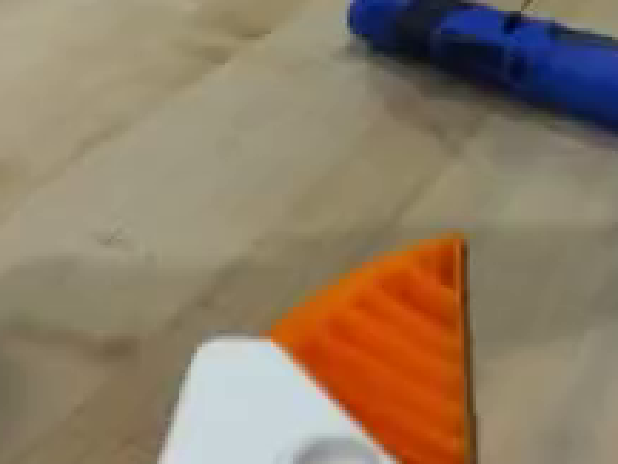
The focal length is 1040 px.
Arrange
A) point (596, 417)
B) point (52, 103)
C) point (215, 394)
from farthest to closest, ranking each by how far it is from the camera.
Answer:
point (52, 103) → point (596, 417) → point (215, 394)

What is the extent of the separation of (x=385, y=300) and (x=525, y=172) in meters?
0.376

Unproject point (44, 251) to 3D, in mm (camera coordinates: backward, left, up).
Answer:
(-425, 101, -8)

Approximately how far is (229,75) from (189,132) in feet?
0.192

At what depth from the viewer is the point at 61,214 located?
1.463ft

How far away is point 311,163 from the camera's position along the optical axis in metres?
0.491

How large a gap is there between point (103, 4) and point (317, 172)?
18.9 centimetres

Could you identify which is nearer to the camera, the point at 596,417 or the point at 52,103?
the point at 596,417

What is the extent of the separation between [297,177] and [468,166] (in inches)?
3.34

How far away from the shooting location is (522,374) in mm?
389

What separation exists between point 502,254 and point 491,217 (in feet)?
0.088

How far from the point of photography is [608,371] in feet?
1.291

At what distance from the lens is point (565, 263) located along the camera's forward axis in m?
0.446

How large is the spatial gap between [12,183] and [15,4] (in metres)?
0.168

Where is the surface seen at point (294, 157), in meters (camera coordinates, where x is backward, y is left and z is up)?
(-0.494, 0.005, 0.035)

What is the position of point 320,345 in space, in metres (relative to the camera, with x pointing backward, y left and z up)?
(-0.131, -0.002, -0.014)

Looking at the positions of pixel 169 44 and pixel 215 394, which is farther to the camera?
pixel 169 44

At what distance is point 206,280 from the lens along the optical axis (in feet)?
1.378

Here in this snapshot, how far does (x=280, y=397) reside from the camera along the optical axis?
118 millimetres

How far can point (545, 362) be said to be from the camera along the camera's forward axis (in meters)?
0.396

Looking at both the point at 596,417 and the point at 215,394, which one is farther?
the point at 596,417

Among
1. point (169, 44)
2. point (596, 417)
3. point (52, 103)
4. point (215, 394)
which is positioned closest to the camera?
point (215, 394)

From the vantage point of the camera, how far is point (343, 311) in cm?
13.8
